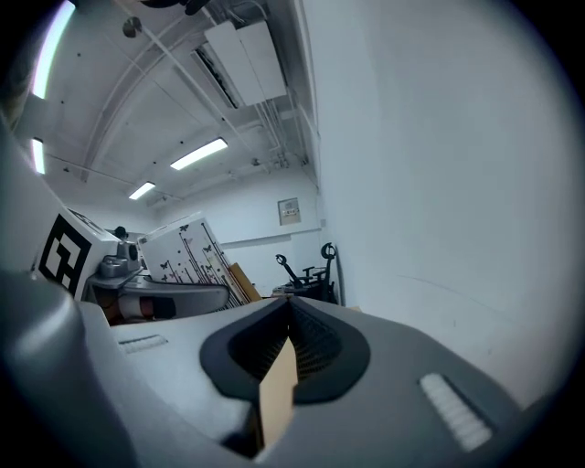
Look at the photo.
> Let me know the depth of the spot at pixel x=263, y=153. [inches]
107.6 in
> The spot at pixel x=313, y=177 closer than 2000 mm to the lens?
no
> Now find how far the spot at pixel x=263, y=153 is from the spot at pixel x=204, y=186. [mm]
2111 mm
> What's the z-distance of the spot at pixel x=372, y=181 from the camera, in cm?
37.4 cm
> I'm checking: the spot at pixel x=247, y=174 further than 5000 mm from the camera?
no
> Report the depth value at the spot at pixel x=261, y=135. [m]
2.332 m
